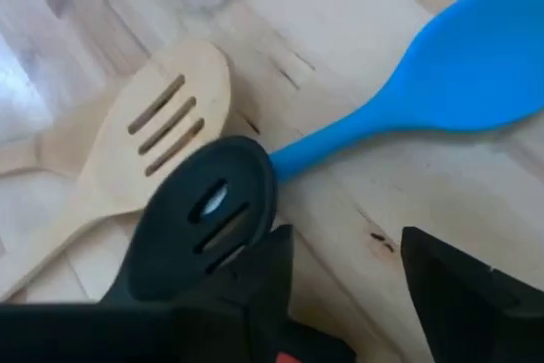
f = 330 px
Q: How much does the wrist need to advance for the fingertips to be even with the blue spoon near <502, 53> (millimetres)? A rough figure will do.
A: 12
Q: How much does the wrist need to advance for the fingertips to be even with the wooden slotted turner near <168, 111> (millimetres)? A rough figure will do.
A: 53
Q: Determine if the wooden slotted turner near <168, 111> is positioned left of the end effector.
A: yes
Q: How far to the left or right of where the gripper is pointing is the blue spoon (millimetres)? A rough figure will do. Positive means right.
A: +46
